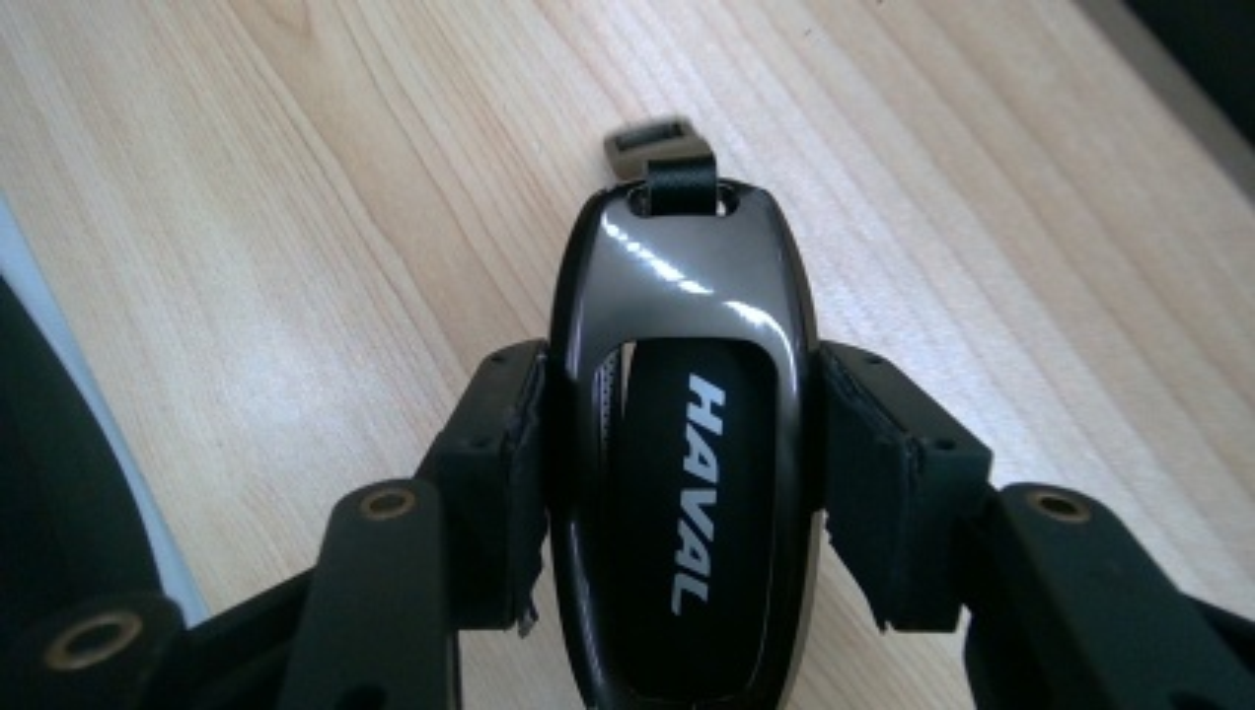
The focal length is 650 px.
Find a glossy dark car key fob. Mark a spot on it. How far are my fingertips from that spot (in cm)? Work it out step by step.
Where the fingertips would meet: pixel (677, 392), depth ≈ 11.2 cm
Glossy dark car key fob: pixel (682, 486), depth ≈ 8.5 cm
Forward = object depth − fingertip depth = 8.5 − 11.2 = -2.7 cm
Right of the fingertips ≈ -0.1 cm
Down from the fingertips ≈ 1.1 cm
Distance = √(forward² + right² + down²) = √((-2.7)² + (-0.1)² + 1.1²) = 2.9 cm
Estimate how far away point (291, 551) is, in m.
0.16
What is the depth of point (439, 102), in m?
0.17
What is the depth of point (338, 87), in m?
0.17
